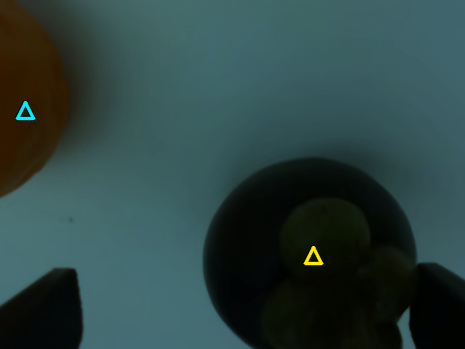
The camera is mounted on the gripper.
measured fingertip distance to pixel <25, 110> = 7.4 centimetres
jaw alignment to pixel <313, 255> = 1.8 centimetres to the right, 1.1 centimetres up
